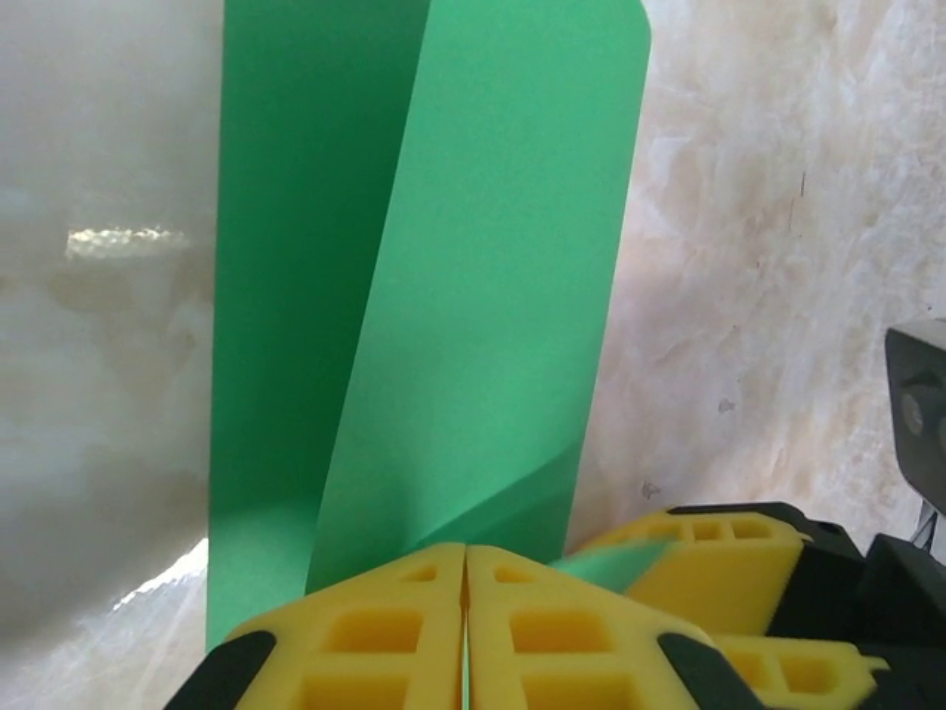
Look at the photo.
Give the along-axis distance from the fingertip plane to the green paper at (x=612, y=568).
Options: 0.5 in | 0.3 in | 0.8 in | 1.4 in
1.4 in
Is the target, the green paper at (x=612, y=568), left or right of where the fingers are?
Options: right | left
right
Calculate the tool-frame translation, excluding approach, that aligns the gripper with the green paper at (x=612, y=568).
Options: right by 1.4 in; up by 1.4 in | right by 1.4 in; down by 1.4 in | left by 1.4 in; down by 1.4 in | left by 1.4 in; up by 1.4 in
right by 1.4 in; down by 1.4 in
